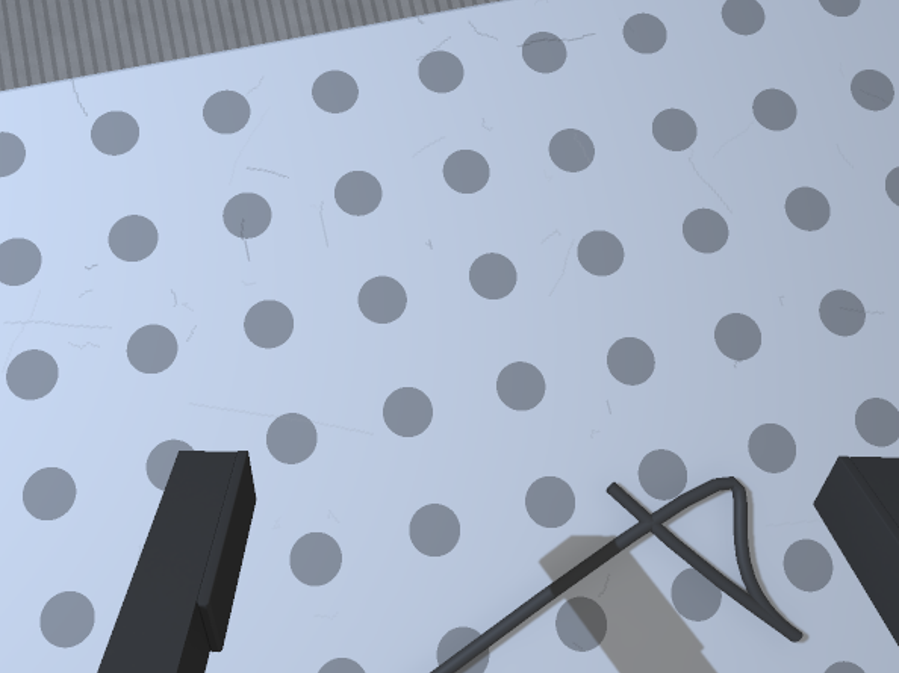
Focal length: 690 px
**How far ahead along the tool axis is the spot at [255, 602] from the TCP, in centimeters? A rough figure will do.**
about 3 centimeters

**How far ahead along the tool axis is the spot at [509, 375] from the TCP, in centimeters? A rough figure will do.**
about 8 centimeters

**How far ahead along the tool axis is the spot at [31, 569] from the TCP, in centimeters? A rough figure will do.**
about 4 centimeters

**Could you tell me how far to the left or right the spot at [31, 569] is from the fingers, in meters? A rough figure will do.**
0.13 meters left

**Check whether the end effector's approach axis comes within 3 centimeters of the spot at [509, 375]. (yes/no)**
no

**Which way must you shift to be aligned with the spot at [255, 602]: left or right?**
left

